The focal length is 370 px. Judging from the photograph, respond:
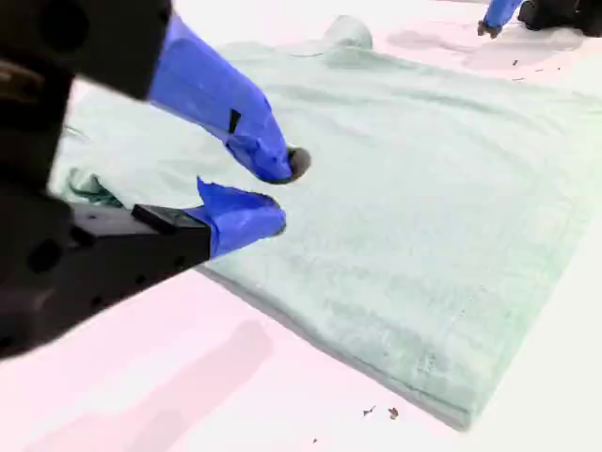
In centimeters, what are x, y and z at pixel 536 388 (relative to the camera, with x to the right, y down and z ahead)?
(10.8, 7.3, 17.1)

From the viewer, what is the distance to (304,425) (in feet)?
0.557

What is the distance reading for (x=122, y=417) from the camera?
18.0 cm

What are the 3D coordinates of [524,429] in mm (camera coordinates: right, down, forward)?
(95, 86, 159)

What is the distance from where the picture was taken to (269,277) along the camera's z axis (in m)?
0.228

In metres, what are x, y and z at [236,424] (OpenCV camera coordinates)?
(-0.032, 0.091, 0.173)

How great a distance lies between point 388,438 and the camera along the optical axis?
16.3 centimetres

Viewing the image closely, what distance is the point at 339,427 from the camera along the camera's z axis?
0.551 feet

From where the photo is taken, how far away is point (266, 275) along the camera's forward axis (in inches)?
9.03

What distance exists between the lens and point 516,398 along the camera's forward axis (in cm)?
16.8

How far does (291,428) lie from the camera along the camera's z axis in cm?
16.9

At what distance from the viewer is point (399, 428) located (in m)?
0.165
